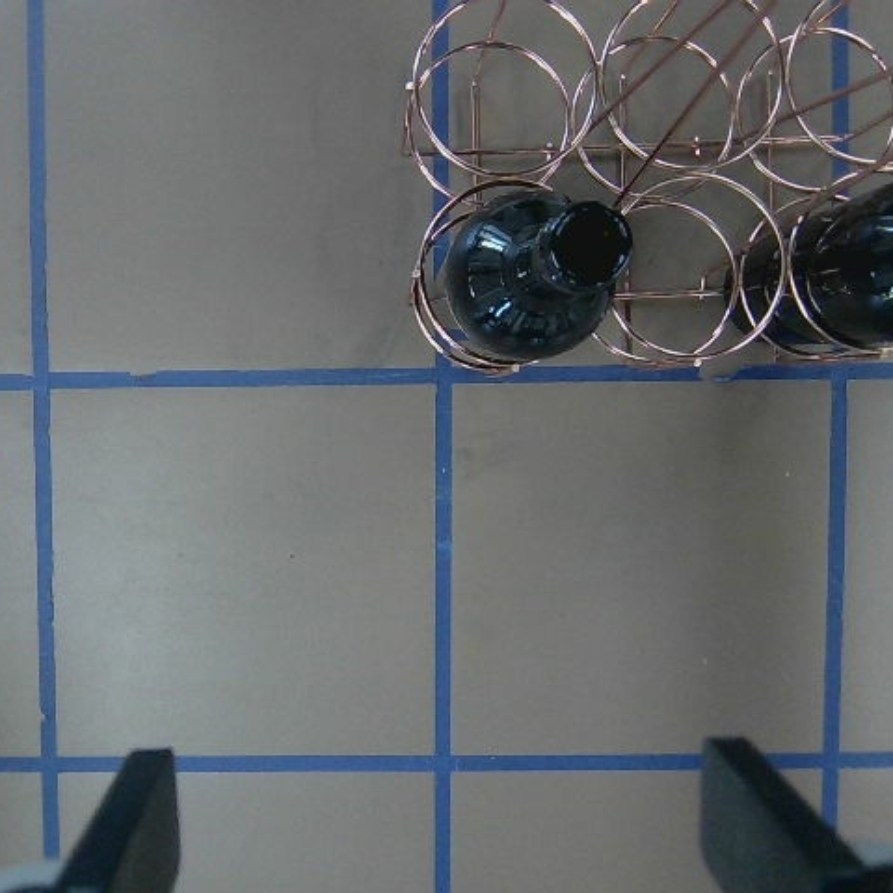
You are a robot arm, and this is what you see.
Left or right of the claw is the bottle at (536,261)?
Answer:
Right
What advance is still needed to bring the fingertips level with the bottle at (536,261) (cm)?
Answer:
13.3 cm
